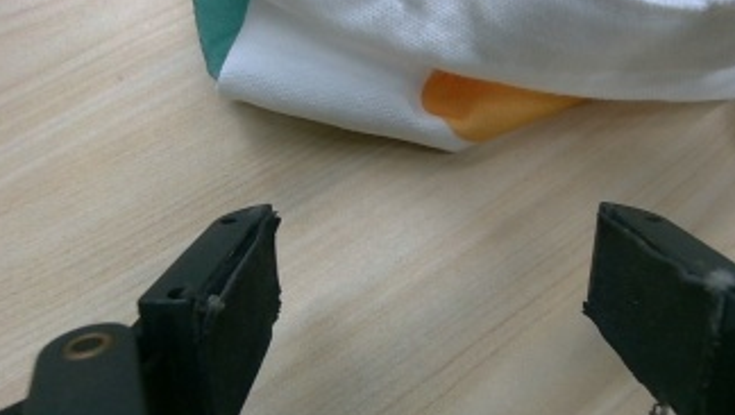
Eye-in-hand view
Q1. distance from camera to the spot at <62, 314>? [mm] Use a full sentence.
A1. Measured from the camera, the spot at <62, 314> is 131 millimetres away.

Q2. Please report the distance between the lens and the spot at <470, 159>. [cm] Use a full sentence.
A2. In this image, the depth of the spot at <470, 159> is roughly 14.7 centimetres.

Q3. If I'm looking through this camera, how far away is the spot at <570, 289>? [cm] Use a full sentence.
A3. The spot at <570, 289> lies at roughly 12.9 centimetres from the camera.

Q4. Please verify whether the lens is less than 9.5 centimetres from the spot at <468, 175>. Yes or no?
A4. No.

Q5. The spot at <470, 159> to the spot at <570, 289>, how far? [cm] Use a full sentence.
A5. The distance from the spot at <470, 159> to the spot at <570, 289> is 4.7 centimetres.

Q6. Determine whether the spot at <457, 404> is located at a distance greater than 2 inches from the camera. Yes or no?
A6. Yes.

